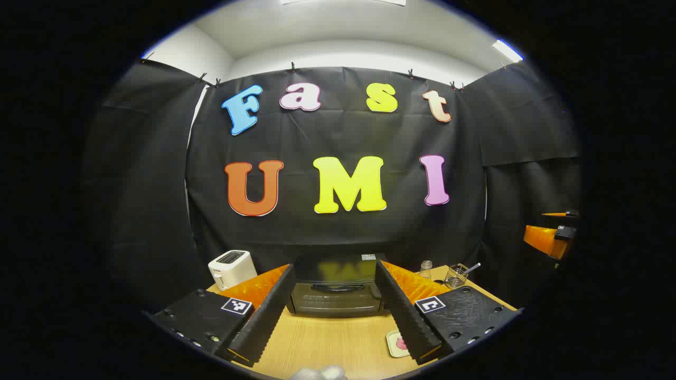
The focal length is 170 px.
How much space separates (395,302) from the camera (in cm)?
8.3

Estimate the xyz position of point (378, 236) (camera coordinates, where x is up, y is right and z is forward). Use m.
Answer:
(-0.212, 0.186, 0.712)

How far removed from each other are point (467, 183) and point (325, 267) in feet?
2.793

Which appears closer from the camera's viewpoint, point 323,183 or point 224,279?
point 224,279

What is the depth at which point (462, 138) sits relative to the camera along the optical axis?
722 millimetres

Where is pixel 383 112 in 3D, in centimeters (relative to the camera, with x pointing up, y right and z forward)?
(48.6, 24.6, 76.2)

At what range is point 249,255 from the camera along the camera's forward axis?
1.964 feet

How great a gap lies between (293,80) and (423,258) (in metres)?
1.315

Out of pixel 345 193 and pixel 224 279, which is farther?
pixel 345 193

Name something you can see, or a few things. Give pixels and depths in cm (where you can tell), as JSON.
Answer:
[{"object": "small jar", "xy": [425, 267], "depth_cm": 41.7}, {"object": "wooden table", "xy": [327, 342]}, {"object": "white toaster", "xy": [231, 267], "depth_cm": 44.9}, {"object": "electric oven", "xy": [337, 287], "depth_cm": 34.8}, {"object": "wire holder", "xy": [457, 276]}]

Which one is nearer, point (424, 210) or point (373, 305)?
point (373, 305)

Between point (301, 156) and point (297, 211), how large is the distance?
0.279 m

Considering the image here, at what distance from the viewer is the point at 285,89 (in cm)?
74.4

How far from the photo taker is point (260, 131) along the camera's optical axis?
0.726m

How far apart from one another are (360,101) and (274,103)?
18.03 inches

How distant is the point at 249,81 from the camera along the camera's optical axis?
0.733 meters

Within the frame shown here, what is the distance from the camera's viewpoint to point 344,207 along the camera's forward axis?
727 millimetres

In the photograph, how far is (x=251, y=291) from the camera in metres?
0.085
